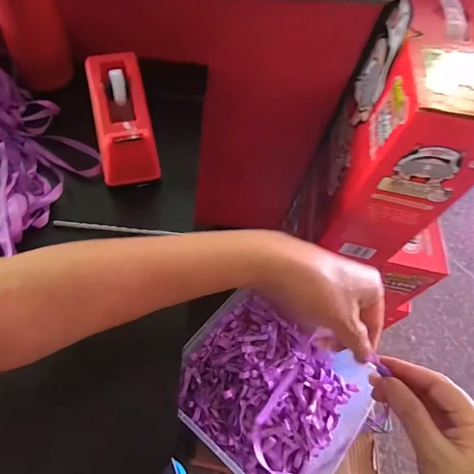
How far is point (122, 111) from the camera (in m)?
0.383
